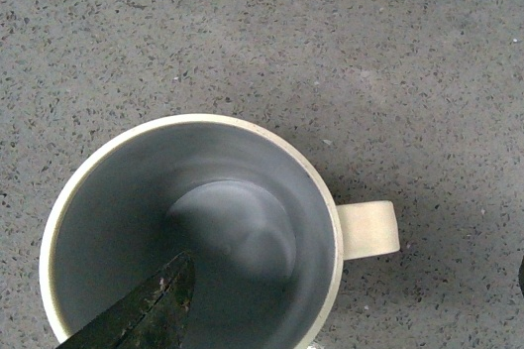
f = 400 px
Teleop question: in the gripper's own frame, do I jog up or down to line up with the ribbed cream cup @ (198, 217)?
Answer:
Down
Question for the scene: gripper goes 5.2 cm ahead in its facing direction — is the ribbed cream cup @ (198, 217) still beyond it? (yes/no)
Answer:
Yes
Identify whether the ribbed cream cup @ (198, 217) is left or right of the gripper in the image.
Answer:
left
